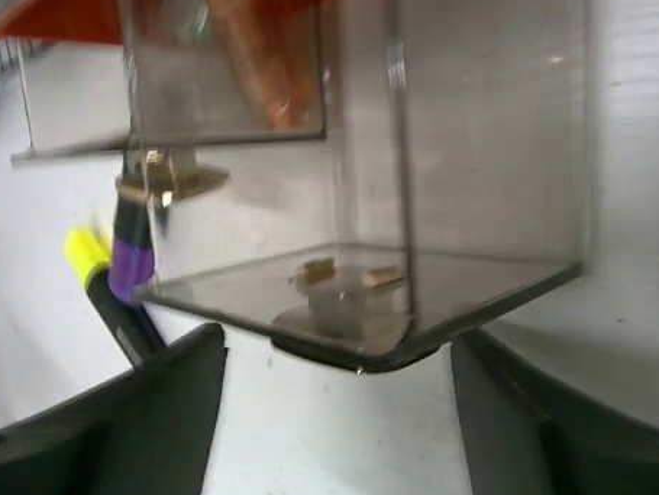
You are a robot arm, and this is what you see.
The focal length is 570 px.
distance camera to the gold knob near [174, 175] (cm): 17.3
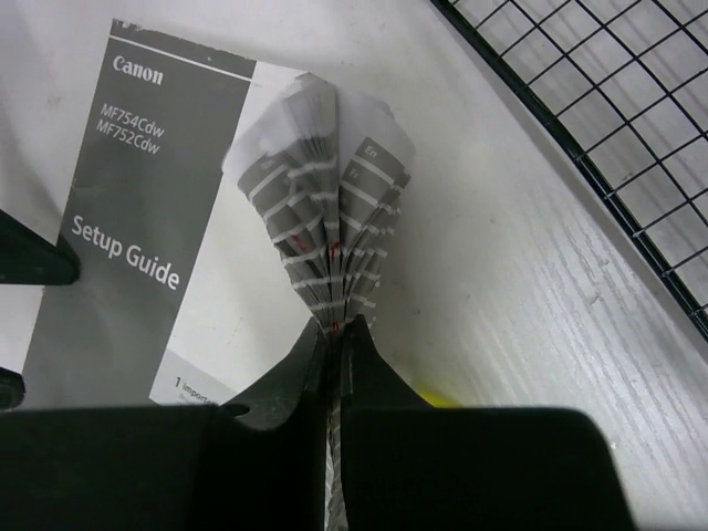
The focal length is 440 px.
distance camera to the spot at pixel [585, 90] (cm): 14.2
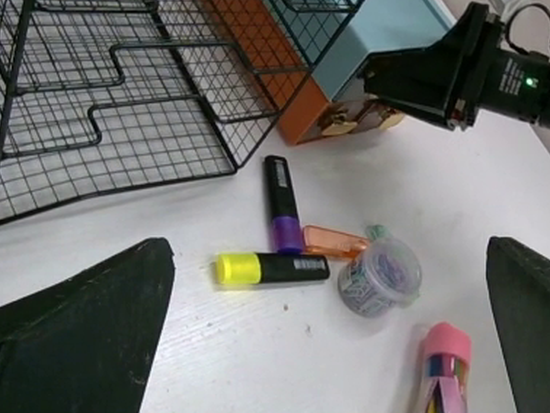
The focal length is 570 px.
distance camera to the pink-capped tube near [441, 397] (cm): 46.5
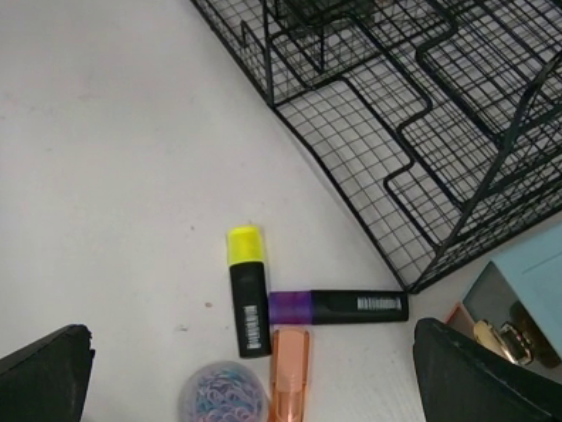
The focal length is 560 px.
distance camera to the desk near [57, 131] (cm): 52.6
